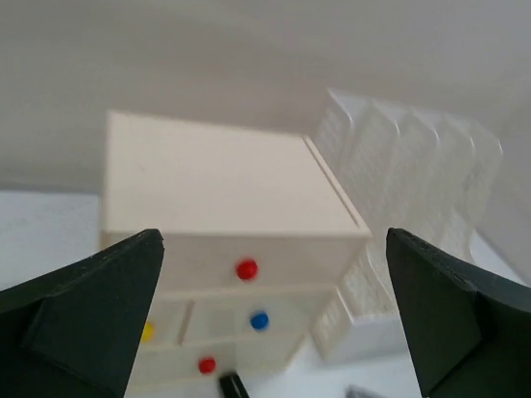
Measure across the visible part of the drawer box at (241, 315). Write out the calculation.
True size ≈ 14.0 cm
Edges: (189, 321), (321, 308)
Apparent size = √((321 − 189)² + (321 − 308)²) = 133 px
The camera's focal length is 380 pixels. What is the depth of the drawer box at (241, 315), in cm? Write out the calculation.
Depth = focal length × true size ÷ apparent size = 380 × 14.0 ÷ 133 = 40.0 cm
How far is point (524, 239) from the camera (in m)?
0.851
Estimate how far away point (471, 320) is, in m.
0.082
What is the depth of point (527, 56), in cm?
75.3
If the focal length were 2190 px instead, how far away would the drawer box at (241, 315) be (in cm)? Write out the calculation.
Depth = focal length × true size ÷ apparent size = 2190 × 14.0 ÷ 133 = 230.5 cm
